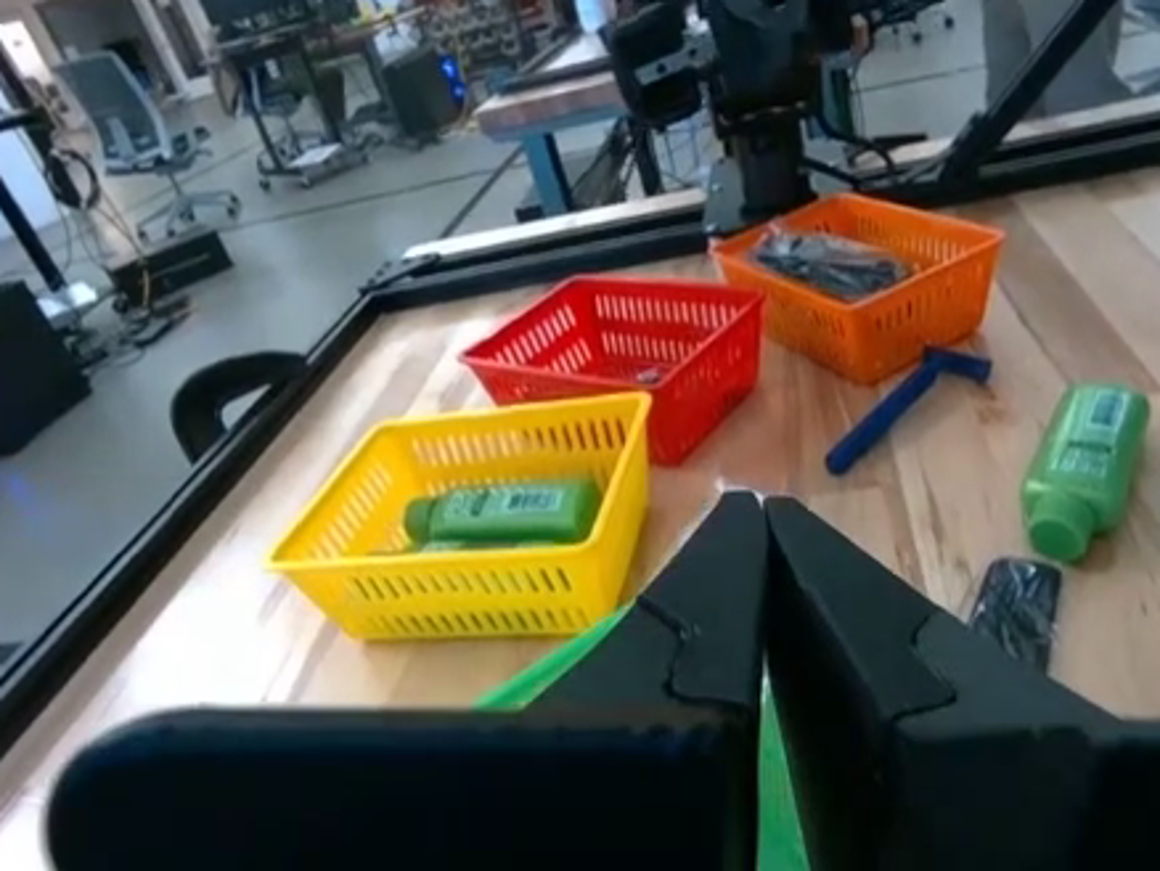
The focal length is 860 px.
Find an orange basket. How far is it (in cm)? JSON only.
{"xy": [867, 337], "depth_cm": 46.0}
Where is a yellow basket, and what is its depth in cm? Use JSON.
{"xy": [525, 591], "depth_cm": 34.7}
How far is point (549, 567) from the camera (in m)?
0.335
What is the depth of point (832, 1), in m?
0.469
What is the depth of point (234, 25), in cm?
434.0
